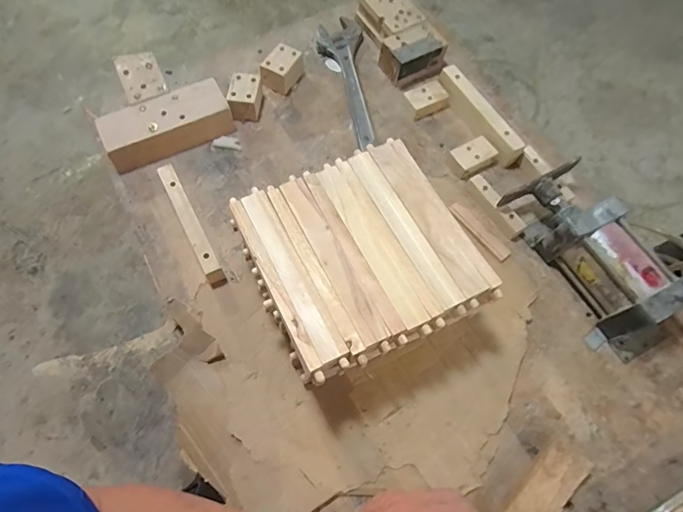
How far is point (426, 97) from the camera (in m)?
0.80
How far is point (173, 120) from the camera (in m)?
0.74
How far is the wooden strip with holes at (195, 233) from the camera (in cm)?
70.3
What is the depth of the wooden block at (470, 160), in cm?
76.8
